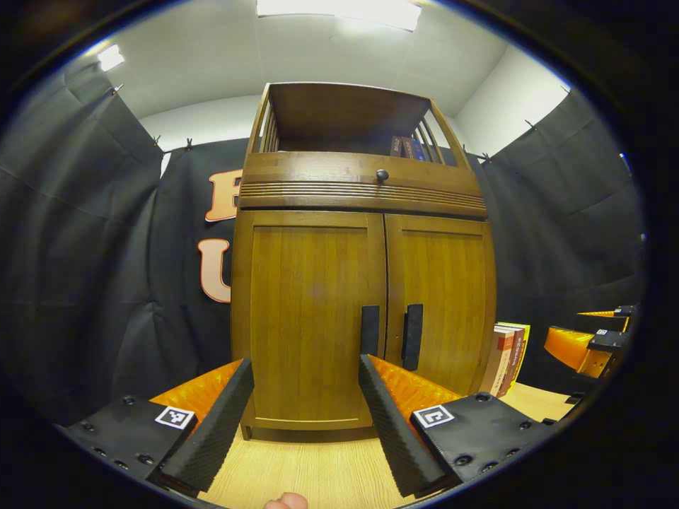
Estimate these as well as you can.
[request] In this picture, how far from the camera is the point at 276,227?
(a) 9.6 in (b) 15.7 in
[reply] b
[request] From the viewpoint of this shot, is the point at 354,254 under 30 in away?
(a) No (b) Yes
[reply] b
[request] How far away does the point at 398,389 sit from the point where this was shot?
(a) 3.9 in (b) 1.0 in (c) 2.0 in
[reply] a
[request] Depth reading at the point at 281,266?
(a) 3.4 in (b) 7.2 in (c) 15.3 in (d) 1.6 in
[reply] c
